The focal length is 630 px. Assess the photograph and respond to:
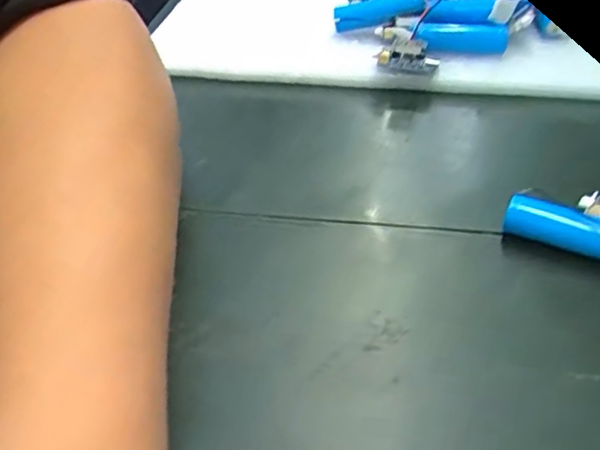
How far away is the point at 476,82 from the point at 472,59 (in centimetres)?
1.7

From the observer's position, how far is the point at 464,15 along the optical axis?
0.344 metres

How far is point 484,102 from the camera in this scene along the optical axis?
12.65 inches

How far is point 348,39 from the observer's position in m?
0.368

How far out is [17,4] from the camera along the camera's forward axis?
7.91 inches

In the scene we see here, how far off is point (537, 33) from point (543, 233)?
179 mm

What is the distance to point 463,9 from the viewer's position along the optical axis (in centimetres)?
34.2

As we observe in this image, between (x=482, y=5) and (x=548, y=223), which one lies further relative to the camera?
(x=482, y=5)

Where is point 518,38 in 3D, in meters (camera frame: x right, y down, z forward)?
(0.121, -0.103, 0.350)

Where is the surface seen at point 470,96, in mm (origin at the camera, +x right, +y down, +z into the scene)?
(86, -65, 320)

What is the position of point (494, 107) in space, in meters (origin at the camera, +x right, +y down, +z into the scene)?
(0.099, -0.060, 0.323)

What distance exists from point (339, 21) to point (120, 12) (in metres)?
0.167

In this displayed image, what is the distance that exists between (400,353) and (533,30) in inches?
9.38

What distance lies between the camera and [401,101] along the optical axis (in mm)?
322

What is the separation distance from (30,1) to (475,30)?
22.5 centimetres

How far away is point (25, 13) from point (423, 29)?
0.637 feet

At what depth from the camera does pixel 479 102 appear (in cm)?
32.1

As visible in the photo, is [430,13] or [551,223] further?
[430,13]

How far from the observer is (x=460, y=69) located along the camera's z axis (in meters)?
0.325

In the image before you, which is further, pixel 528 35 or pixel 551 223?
pixel 528 35

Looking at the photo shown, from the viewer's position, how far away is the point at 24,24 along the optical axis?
20.2 centimetres
